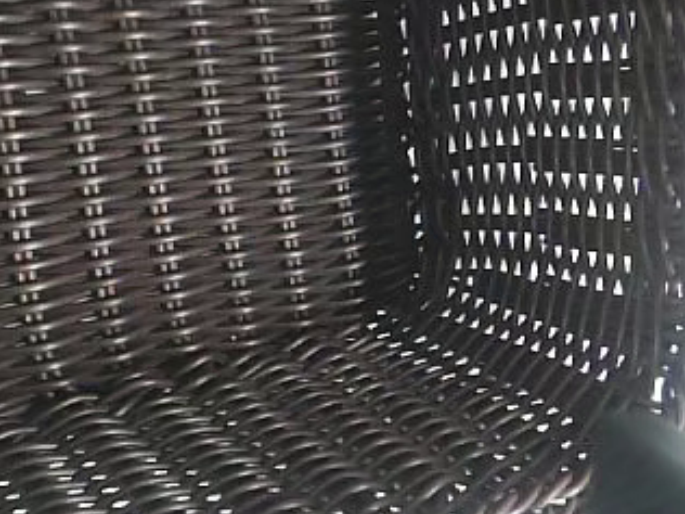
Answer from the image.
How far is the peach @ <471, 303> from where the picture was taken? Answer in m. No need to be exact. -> Not in frame.
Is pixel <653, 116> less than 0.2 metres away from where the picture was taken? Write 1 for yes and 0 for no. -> 0
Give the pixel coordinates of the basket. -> <105, 174>
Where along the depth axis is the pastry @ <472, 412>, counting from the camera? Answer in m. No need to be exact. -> Not in view.
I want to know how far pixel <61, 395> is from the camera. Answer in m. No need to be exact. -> 0.30 metres.
